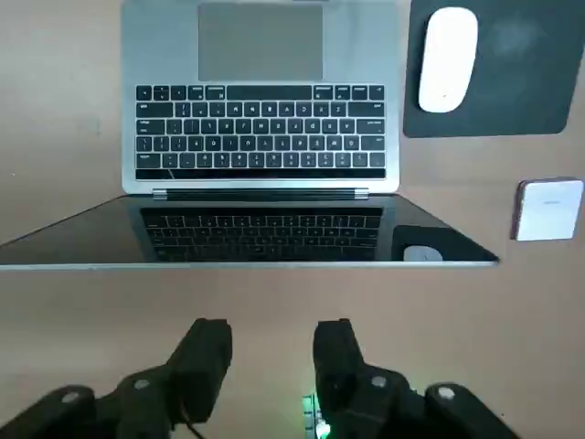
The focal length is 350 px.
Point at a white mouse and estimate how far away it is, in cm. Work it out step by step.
Location: (452, 31)
Endpoints: (423, 57), (474, 63)
Size in the image = √((474 - 423)² + (63 - 57)²) = 51 px
True size ≈ 5.9 cm
Depth = focal length × true size / size in the image = 350 × 5.9 / 51 = 40.5 cm
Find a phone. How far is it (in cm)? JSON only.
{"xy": [547, 203], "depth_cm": 47.1}
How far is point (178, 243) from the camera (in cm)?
22.3
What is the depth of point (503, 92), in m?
0.436
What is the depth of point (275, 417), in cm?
63.4
